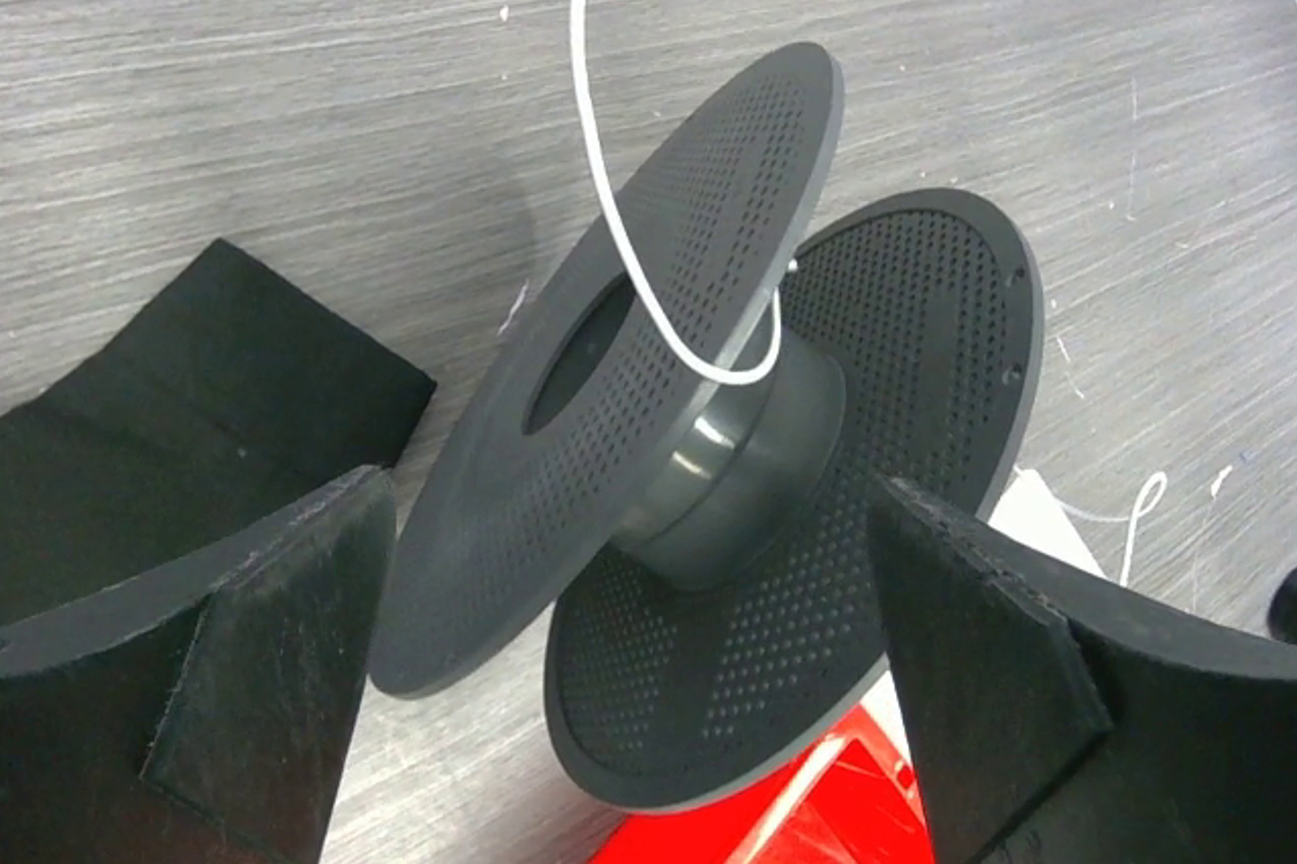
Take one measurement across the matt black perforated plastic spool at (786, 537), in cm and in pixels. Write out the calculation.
Real size ~ 17.3 cm
Endpoints: (606, 799), (1006, 220)
Apparent size = sqrt((1006 - 606)**2 + (799 - 220)**2) = 704 px
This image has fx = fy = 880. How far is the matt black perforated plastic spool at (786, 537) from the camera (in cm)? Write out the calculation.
Distance = focal length * real size / apparent size = 880 * 17.3 / 704 = 21.6 cm
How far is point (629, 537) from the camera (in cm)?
23.0
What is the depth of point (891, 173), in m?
0.443
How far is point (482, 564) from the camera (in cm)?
19.8
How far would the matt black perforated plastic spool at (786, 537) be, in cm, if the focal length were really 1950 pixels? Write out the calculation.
Distance = focal length * real size / apparent size = 1950 * 17.3 / 704 = 47.9 cm
